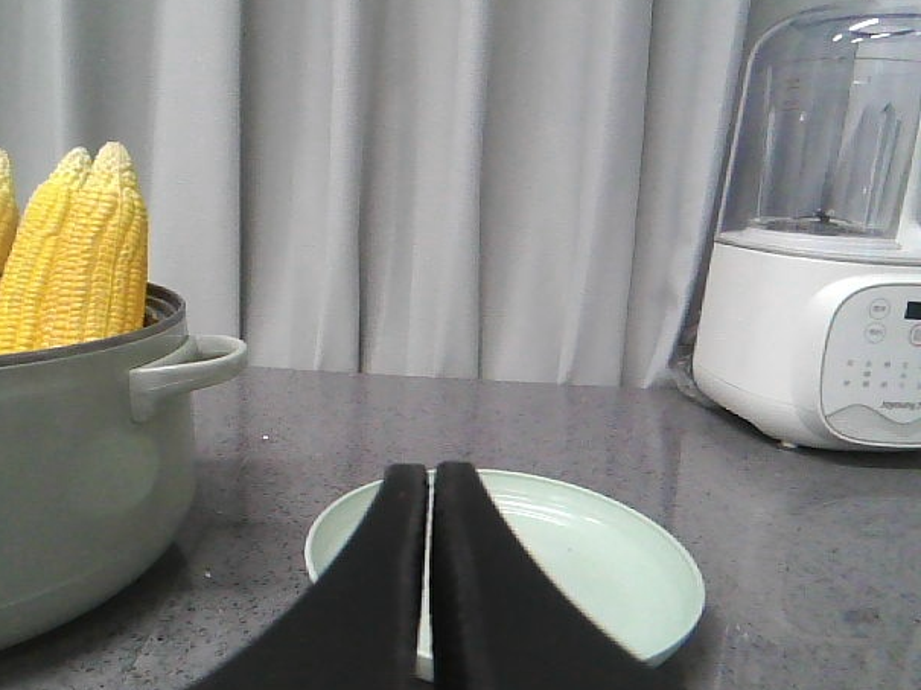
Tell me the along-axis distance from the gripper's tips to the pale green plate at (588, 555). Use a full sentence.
In the gripper's forward direction, the gap from the tips to the pale green plate at (588, 555) measures 9.7 in.
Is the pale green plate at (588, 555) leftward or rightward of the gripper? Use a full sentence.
Measured against the claw, the pale green plate at (588, 555) lies right.
